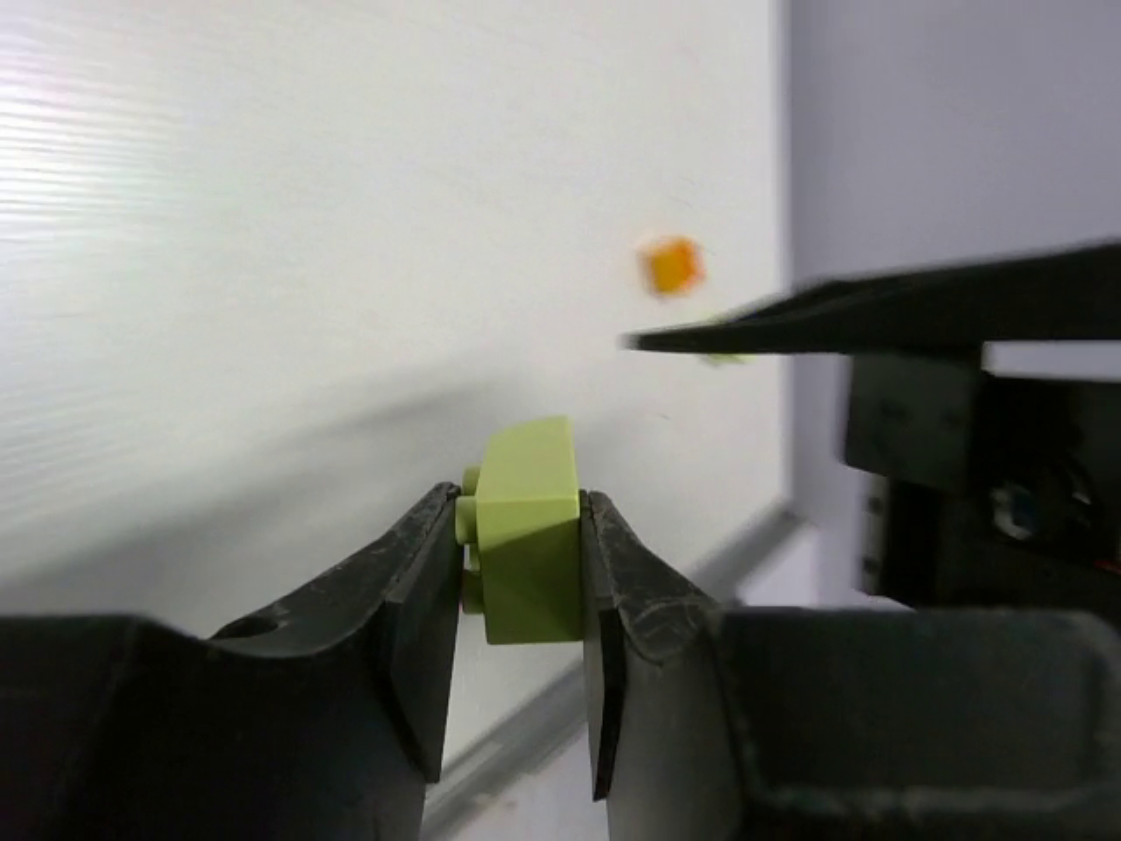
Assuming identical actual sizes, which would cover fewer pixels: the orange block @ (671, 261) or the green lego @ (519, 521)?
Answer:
the orange block
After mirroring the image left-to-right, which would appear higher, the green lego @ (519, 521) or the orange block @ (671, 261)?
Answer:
the orange block
